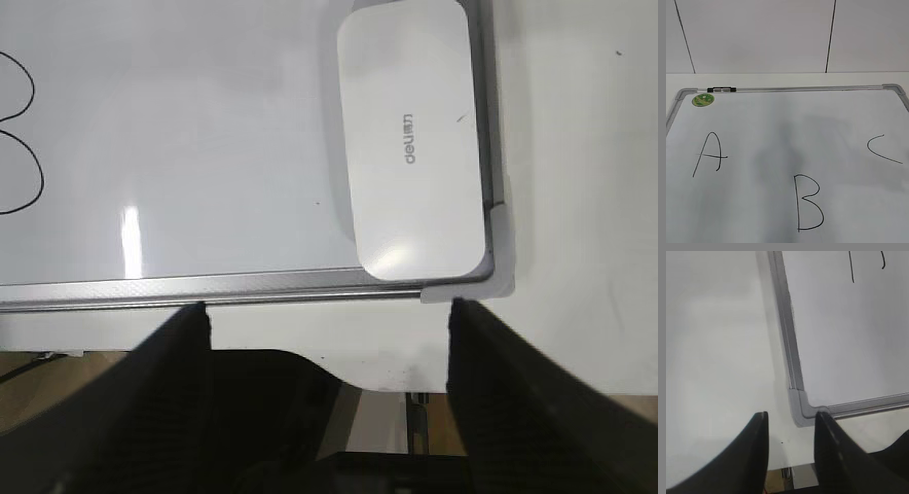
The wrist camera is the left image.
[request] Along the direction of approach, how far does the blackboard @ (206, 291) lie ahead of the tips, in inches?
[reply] About 6 inches
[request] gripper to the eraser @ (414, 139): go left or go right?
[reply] Right
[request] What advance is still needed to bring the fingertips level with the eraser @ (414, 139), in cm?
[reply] About 14 centimetres
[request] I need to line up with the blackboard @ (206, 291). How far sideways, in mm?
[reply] Left: 69 millimetres
